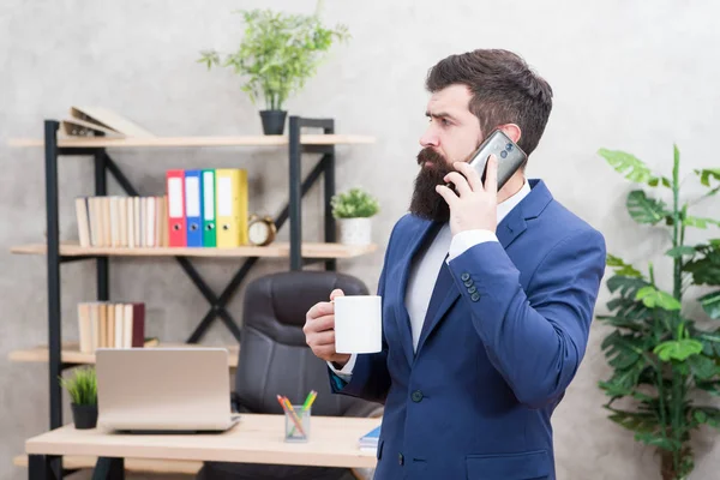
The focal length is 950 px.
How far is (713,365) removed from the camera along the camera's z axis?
11.2ft

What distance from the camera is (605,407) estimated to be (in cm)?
371

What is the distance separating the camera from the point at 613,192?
3.76m

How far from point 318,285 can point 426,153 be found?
5.82ft

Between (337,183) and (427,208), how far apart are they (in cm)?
250

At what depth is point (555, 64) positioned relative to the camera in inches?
149

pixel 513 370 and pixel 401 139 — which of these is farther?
pixel 401 139

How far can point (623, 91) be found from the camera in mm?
3734

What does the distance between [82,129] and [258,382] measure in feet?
4.60

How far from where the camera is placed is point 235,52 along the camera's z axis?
13.4 feet

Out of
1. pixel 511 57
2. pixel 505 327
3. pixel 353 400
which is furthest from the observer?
pixel 353 400

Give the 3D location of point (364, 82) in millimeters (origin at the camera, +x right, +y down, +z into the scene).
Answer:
(18, -661, 3990)

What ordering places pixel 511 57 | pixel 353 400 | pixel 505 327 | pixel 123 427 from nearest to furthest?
pixel 505 327
pixel 511 57
pixel 123 427
pixel 353 400

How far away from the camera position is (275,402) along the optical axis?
3309 millimetres

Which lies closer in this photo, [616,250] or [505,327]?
[505,327]

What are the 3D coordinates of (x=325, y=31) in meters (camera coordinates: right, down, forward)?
(-0.13, -0.82, 3.75)

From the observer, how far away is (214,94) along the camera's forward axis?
164 inches

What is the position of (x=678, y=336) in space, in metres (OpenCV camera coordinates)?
(1.14, 0.35, 3.42)

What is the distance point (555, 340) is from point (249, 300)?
2176 mm

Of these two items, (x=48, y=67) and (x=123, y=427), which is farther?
(x=48, y=67)

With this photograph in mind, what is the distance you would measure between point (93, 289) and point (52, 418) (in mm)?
671

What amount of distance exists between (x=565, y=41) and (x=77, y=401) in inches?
89.9

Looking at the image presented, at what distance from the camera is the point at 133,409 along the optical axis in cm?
267
